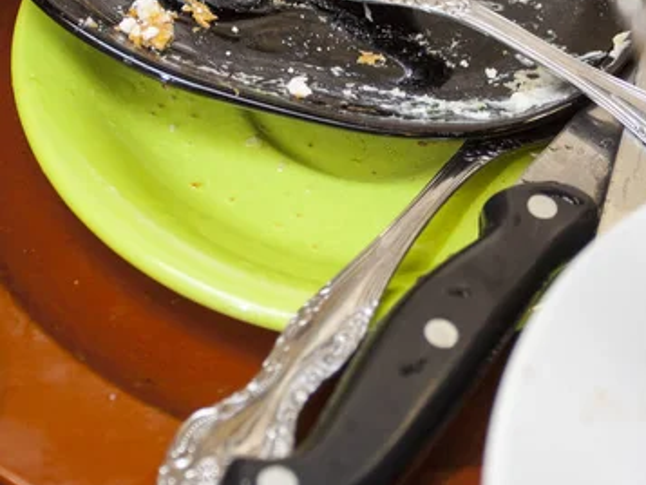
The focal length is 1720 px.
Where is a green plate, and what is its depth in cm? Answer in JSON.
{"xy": [223, 181], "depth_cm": 45.3}
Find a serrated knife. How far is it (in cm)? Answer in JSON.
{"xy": [422, 359], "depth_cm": 37.3}
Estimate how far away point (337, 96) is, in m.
0.438
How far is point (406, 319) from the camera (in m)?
0.378
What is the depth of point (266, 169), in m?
0.458
